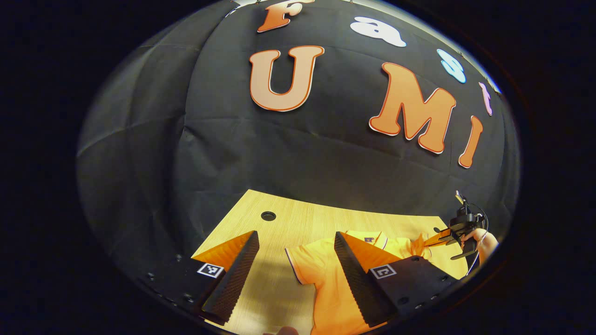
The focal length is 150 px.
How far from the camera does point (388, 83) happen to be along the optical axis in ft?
1.128

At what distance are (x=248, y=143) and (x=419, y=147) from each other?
66.9cm

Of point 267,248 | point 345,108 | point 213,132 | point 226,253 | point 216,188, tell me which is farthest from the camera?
point 216,188

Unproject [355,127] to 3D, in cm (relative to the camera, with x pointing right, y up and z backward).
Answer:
(19.1, 16.8, -46.0)

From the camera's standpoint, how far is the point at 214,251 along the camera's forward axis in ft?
0.307

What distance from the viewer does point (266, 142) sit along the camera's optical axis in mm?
546

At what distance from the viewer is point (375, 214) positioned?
1.987 ft

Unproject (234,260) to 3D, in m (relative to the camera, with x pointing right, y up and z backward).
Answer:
(-0.049, -0.077, -0.086)

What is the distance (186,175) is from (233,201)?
26.9 centimetres

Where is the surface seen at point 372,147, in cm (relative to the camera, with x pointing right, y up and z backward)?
(26.4, 9.7, -47.8)

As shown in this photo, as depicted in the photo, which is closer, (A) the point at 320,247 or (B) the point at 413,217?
(A) the point at 320,247

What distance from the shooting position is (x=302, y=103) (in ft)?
1.485

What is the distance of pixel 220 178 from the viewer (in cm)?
60.0

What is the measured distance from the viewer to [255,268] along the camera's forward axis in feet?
0.971

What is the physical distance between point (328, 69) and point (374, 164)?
417 millimetres

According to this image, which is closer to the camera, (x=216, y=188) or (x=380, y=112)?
(x=380, y=112)

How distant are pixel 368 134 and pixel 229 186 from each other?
621 millimetres

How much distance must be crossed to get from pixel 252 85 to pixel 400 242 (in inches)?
33.56

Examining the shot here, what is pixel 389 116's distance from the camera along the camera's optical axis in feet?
1.322

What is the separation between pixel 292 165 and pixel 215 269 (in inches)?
20.39

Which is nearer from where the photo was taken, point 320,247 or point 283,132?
point 320,247

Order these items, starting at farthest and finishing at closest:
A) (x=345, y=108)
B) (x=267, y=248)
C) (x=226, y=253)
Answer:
1. (x=345, y=108)
2. (x=267, y=248)
3. (x=226, y=253)

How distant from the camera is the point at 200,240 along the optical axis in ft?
2.088
